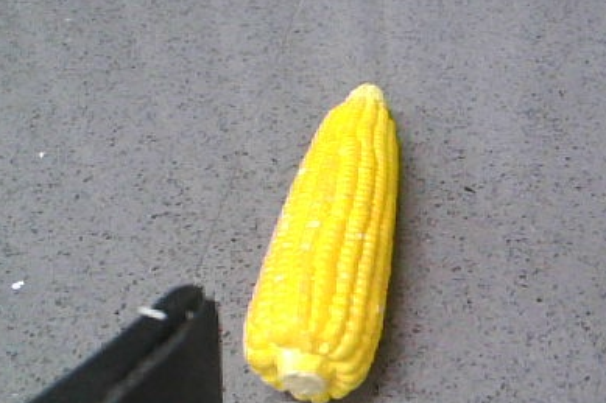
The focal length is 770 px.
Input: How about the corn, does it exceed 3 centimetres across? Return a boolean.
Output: True
